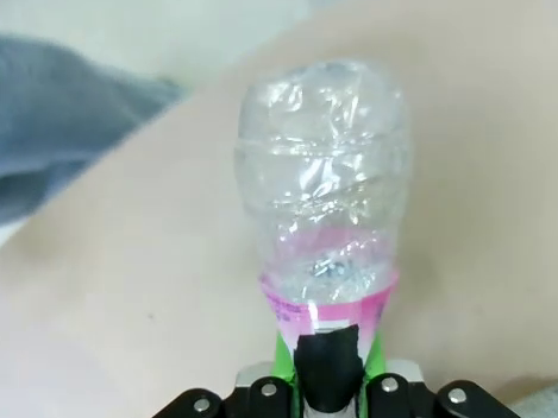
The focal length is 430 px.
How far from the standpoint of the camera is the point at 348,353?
0.105 meters

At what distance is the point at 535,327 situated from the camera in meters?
0.217

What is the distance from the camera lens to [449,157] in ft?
0.693

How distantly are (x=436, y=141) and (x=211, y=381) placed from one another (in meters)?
0.195

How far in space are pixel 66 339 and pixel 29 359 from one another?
51 millimetres

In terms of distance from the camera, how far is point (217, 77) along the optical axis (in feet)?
0.737

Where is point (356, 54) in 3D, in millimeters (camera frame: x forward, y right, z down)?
(210, 39, -79)

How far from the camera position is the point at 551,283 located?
21.2 centimetres

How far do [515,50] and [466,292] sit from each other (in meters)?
0.134

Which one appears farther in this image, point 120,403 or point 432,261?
point 120,403

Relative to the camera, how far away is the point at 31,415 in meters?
0.297

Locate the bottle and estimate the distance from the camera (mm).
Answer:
(323, 200), 97 mm

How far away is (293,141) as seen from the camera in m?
0.097

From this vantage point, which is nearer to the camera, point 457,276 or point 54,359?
point 457,276

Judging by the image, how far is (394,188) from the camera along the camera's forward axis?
0.101 meters

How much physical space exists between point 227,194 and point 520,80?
0.169 meters

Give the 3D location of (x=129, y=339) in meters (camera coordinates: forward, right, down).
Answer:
(0.263, -0.098, 0.083)

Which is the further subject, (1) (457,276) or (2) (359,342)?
(1) (457,276)
